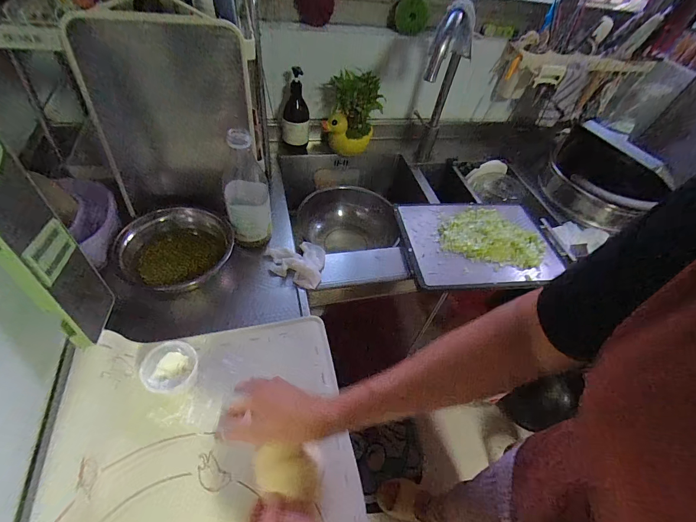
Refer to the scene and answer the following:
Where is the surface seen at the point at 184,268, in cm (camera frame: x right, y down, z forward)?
(-32.3, 1.6, 66.6)

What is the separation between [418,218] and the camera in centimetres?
84.9

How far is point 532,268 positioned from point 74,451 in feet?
2.878

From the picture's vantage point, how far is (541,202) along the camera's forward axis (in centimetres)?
97.3

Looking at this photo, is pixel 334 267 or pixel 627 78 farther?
pixel 627 78

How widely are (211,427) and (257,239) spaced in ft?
1.199

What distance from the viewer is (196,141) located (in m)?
0.807

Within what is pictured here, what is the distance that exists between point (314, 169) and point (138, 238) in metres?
0.549

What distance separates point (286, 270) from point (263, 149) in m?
0.314

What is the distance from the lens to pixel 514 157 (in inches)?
47.10

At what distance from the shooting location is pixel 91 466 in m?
0.423

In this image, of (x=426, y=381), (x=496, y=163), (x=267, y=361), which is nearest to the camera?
(x=426, y=381)

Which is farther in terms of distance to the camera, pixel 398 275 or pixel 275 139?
pixel 275 139

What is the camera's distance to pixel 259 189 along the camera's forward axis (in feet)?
2.280

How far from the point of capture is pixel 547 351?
321mm

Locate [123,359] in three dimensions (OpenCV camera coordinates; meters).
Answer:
(-0.353, 0.154, 0.530)

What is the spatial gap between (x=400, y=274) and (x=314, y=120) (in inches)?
21.56

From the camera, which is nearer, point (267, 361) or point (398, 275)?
point (267, 361)

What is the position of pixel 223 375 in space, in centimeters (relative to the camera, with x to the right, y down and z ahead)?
(-20.6, 18.9, 55.7)

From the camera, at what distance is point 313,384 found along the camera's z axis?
22.00 inches

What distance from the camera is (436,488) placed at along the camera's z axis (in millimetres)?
1163

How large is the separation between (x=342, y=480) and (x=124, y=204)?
65.2cm

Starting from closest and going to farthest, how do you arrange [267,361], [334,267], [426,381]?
[426,381], [267,361], [334,267]
